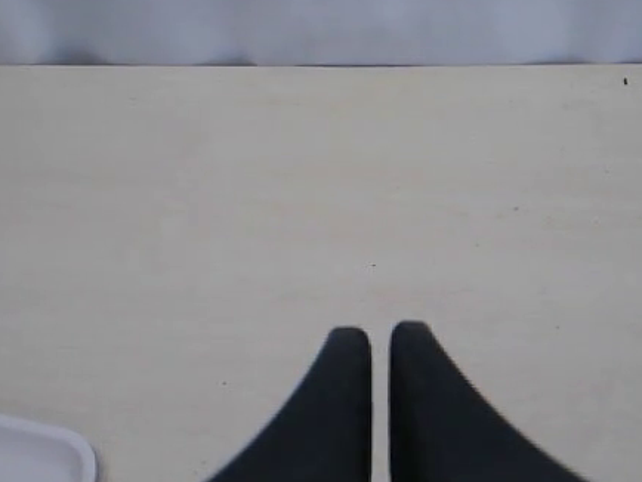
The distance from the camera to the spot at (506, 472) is 2.8 in.
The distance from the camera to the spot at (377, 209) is 20.8 in.
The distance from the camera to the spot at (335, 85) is 24.9 in.
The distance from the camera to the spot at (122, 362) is 18.3 in.
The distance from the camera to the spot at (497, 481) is 2.8 in.
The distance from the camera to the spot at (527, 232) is 19.7 in.
